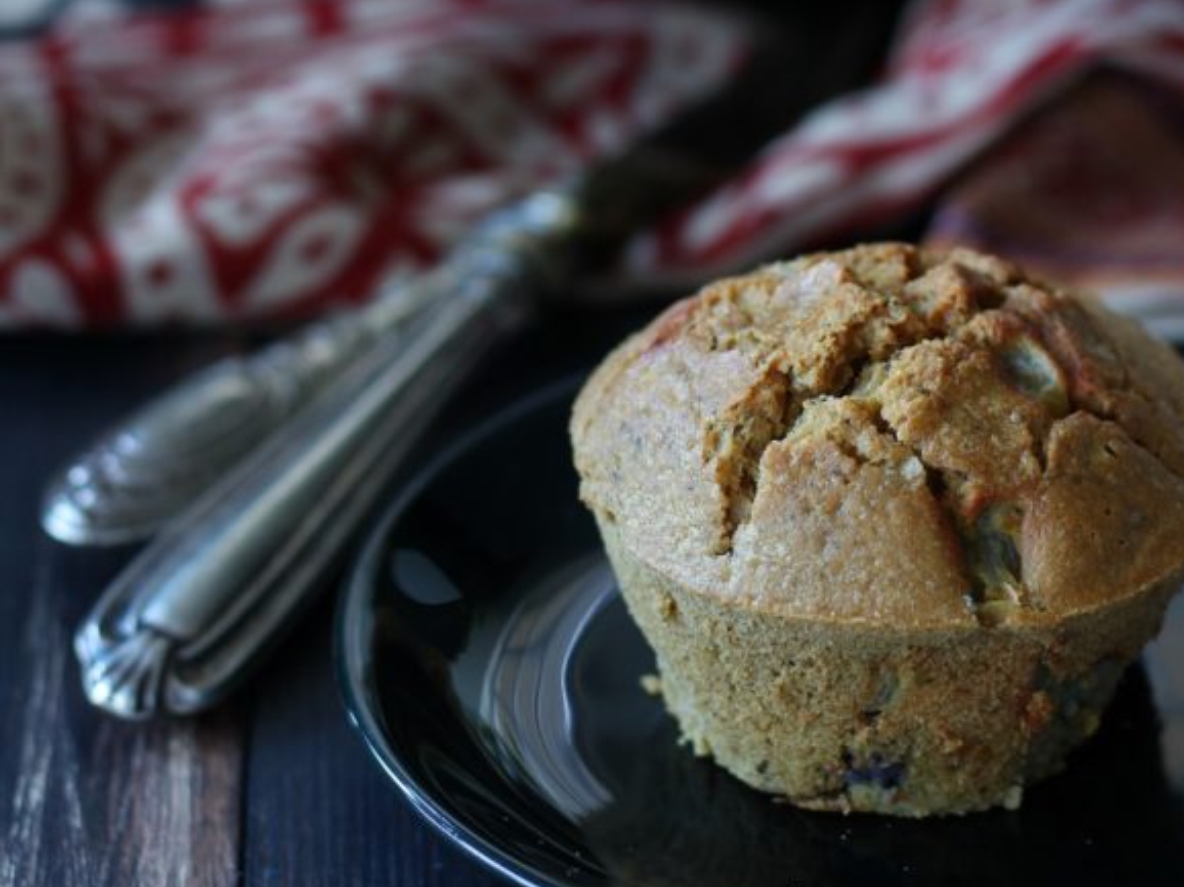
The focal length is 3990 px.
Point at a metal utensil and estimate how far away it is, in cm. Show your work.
Position in the image: (396, 400)
Opposite edges: (87, 689), (879, 17)
Span in the image = √((879 − 87)² + (689 − 17)²) = 1039 px
True span ≈ 12.9 cm
Distance from the camera = focal length × true span ÷ span in the image = 3990 × 12.9 ÷ 1039 = 49.5 cm
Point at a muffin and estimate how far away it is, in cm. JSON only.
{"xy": [900, 521], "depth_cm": 42.4}
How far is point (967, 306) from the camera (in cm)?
44.3
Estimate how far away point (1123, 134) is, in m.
0.58
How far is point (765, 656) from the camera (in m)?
0.43
